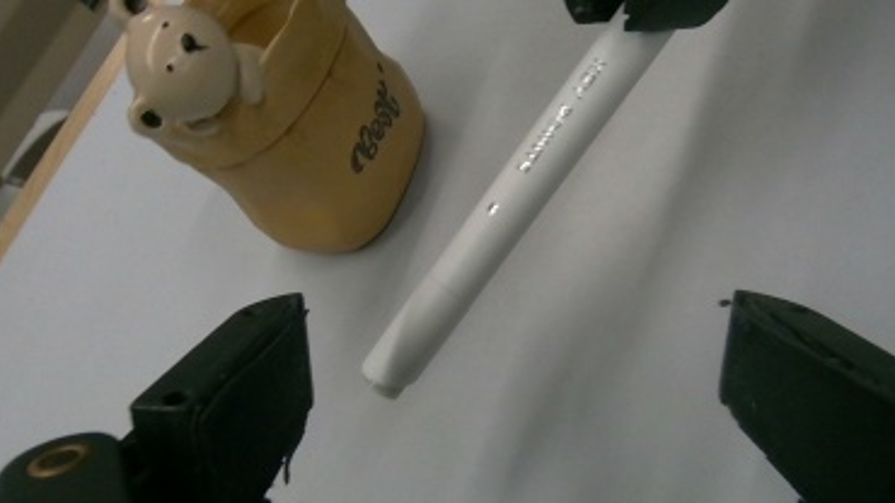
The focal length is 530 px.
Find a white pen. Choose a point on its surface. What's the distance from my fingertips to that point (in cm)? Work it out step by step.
Where the fingertips would meet: pixel (507, 325), depth ≈ 11.4 cm
White pen: pixel (622, 51), depth ≈ 10.7 cm
Ahead = object depth - fingertip depth = 10.7 - 11.4 = -0.7 cm
Right of the fingertips ≈ 2.3 cm
Down from the fingertips ≈ -5.6 cm
Total distance = sqrt(ahead^2 + right^2 + down^2) = sqrt((-0.7)^2 + 2.3^2 + (-5.6)^2) = 6.1 cm
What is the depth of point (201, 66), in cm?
12.9
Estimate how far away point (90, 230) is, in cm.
30.4
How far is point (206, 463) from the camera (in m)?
0.065
